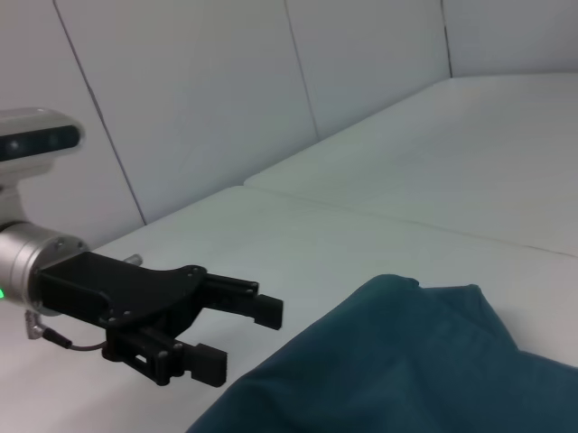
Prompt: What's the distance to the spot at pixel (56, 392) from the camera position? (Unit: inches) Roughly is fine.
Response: Estimated at 21 in.

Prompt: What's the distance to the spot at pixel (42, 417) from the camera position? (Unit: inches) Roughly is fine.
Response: Estimated at 20 in.

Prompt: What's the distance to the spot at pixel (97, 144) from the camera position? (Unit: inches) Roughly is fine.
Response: Estimated at 34 in.

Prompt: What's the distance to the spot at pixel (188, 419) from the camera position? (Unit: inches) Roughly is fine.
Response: Estimated at 18 in.

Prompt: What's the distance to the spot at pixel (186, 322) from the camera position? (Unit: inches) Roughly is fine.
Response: Estimated at 13 in.

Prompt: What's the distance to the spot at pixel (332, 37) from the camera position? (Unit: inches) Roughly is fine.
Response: Estimated at 42 in.

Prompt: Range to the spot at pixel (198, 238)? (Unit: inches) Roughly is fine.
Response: Looks like 32 in.

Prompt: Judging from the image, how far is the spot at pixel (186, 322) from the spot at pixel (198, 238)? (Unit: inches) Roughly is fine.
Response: I get 18 in.

